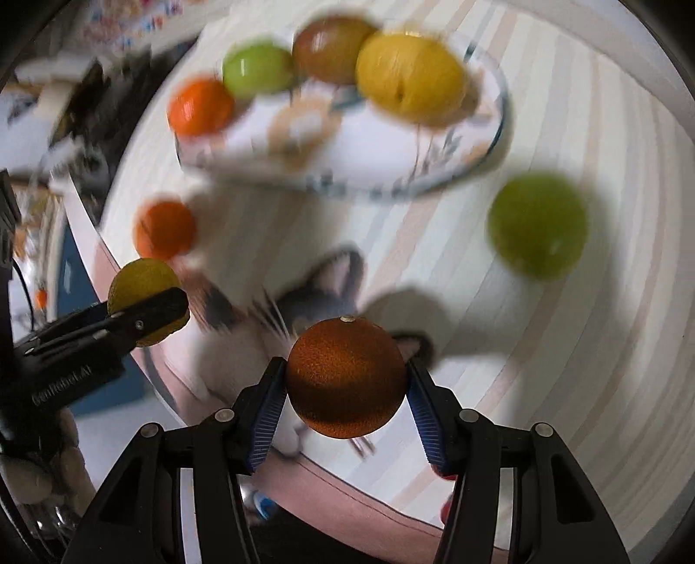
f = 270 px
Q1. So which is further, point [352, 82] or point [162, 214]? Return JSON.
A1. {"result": "point [162, 214]"}

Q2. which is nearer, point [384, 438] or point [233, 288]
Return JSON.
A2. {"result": "point [384, 438]"}

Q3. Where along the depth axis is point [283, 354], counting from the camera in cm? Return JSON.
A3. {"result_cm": 18.5}

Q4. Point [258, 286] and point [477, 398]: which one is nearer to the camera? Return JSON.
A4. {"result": "point [477, 398]"}

